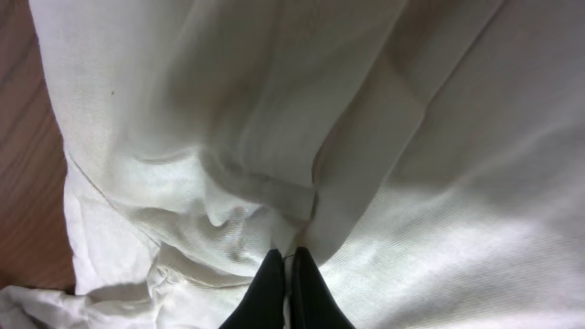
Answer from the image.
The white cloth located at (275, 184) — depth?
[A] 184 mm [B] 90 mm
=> [B]
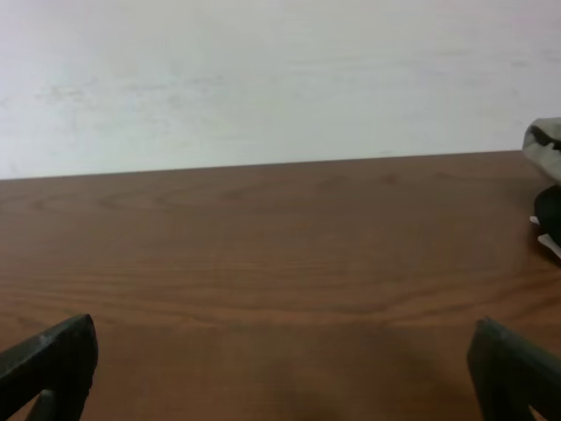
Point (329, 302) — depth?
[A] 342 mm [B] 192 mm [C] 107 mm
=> [A]
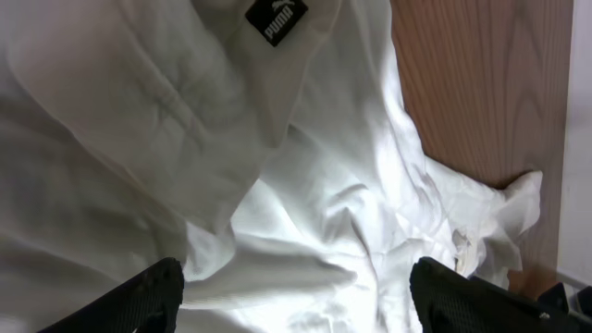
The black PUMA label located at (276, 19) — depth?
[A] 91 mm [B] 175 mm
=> [A]
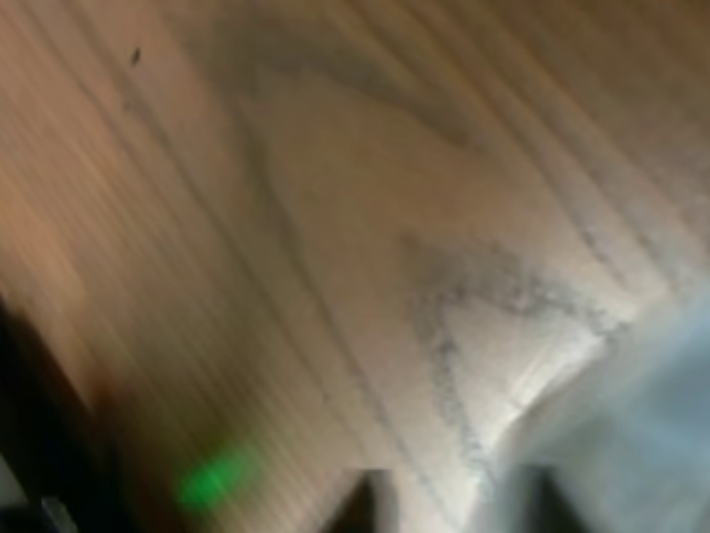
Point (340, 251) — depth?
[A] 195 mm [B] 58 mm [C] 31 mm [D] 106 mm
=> [A]
